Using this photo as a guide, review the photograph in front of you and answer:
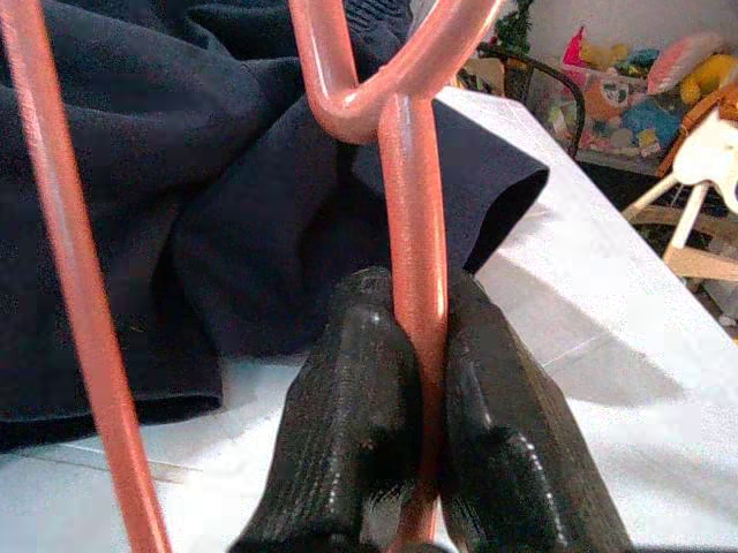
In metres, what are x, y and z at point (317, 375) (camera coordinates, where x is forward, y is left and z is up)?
(0.063, 0.007, -0.014)

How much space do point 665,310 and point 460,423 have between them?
0.983 feet

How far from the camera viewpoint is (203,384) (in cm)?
17.2

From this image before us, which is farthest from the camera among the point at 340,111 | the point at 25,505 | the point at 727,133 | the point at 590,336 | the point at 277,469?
the point at 727,133

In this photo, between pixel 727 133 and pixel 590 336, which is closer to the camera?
pixel 590 336

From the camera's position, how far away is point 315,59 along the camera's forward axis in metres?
0.085

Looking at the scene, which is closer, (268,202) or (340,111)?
(340,111)

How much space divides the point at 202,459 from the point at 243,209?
0.090m

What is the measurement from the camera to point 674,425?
0.714ft

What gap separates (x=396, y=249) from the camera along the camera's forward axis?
2.81 inches

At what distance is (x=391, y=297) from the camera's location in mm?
74

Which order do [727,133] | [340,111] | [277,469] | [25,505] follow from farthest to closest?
[727,133] > [25,505] > [340,111] > [277,469]

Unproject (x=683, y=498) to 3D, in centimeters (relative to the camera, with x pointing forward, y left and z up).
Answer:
(18.4, -12.4, -8.9)

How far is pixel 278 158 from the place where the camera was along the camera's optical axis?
0.168 m

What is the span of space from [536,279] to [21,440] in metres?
0.280

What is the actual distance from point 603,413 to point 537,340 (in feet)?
0.170

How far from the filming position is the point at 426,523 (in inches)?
2.93

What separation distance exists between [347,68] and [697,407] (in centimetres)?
24.4

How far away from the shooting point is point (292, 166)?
169 mm

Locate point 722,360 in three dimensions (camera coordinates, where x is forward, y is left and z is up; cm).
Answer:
(26.5, -20.1, -5.0)

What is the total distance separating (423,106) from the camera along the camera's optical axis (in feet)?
0.233

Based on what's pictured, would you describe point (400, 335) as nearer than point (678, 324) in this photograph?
Yes
